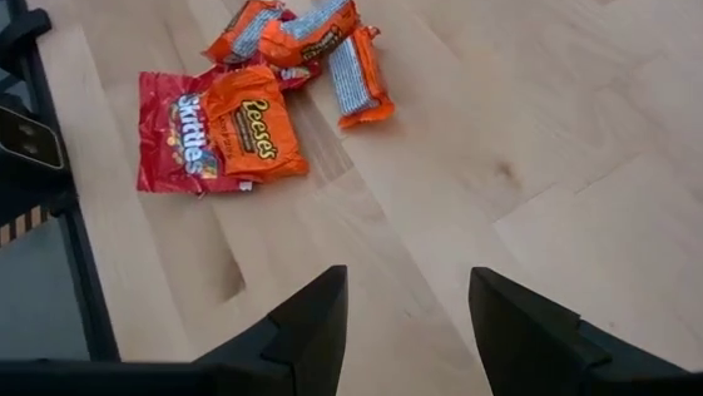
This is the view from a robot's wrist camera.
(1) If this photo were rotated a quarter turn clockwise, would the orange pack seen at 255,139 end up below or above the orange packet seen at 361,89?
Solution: Above
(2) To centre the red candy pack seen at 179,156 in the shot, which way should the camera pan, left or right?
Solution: Left
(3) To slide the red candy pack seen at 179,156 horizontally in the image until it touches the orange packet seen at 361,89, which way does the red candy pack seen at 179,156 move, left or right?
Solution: Right
